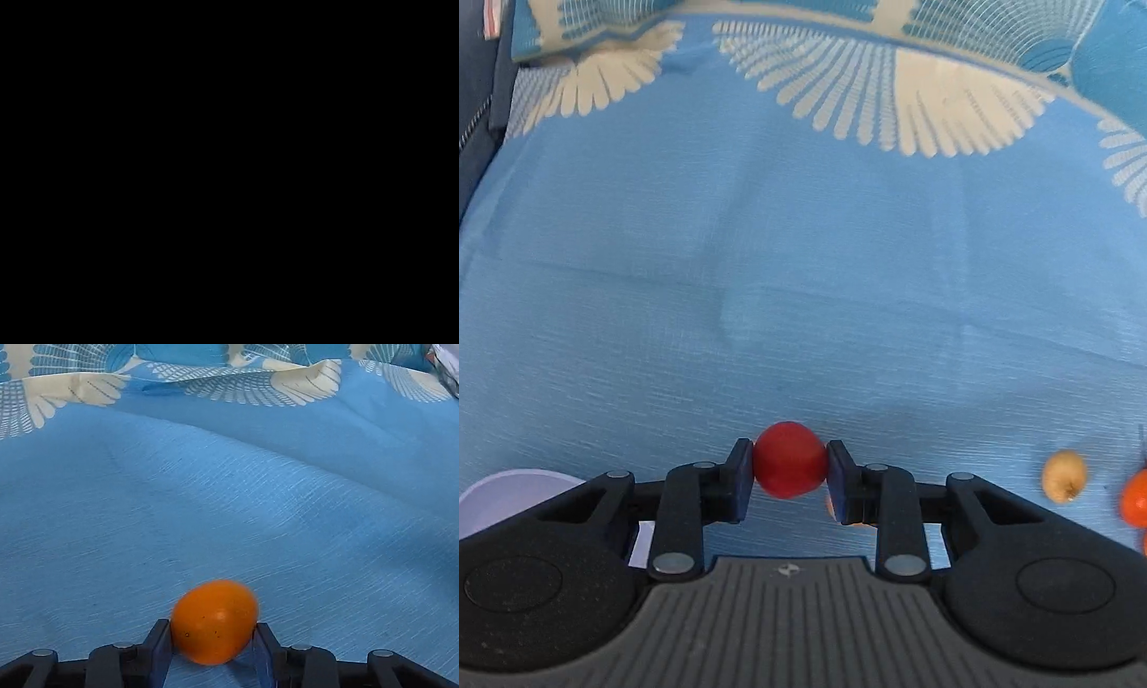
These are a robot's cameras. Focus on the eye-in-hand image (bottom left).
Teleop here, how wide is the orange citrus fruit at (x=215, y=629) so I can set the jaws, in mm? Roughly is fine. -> I'd say 31 millimeters.
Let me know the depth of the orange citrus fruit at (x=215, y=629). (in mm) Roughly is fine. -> Maybe 123 millimeters.
